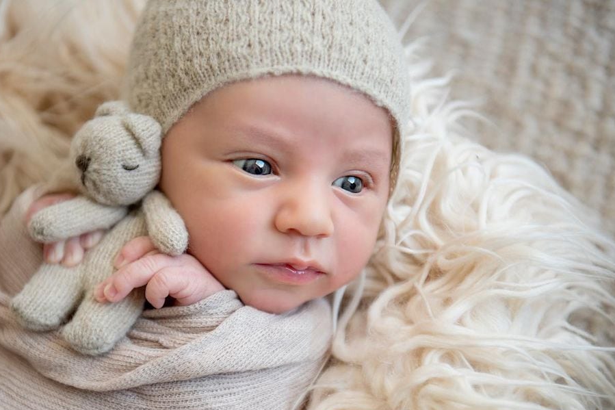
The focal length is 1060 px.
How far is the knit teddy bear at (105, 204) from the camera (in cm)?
40.7
